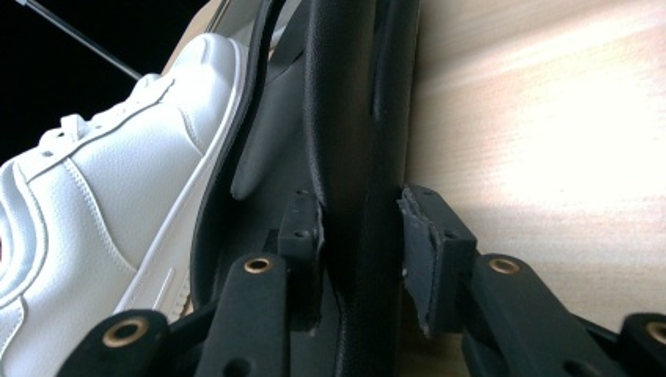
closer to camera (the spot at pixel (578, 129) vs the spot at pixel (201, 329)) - the spot at pixel (201, 329)
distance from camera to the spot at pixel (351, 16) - 9.3 cm
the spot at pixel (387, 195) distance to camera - 9.9 cm
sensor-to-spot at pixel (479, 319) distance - 6.7 cm
